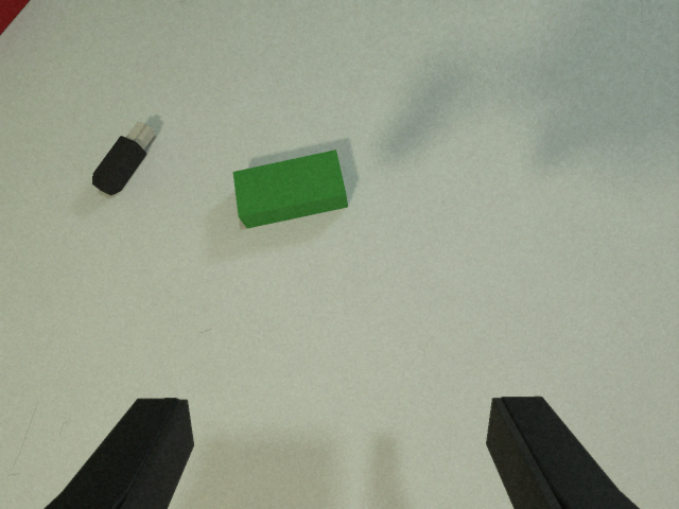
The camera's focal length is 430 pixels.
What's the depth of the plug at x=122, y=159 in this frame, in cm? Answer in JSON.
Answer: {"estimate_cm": 27.4}
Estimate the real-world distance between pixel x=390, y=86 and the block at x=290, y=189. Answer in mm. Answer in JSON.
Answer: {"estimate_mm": 108}
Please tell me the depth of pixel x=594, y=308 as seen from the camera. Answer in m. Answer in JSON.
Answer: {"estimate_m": 0.234}
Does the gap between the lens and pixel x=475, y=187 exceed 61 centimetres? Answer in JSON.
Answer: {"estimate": false}
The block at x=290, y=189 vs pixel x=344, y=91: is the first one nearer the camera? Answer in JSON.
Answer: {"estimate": true}
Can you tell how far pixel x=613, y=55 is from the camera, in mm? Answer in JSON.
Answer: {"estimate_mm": 287}
